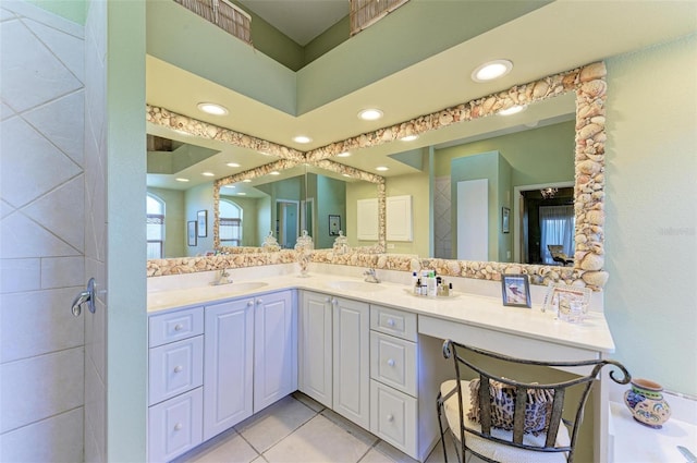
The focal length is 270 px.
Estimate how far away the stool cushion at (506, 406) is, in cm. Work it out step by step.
Edges: (469, 399), (551, 412)
Real size ≈ 31.0 cm
Size in the image = √((551 − 469)² + (412 − 399)²) = 83 px
Distance = focal length × real size ÷ size in the image = 270 × 31.0 ÷ 83 = 100.8 cm
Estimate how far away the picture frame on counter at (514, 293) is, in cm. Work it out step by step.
Edges: (516, 274), (516, 306)
Real size ≈ 18.6 cm
Size in the image = 306 − 274 = 32 px
Distance = focal length × real size ÷ size in the image = 270 × 18.6 ÷ 32 = 156.9 cm
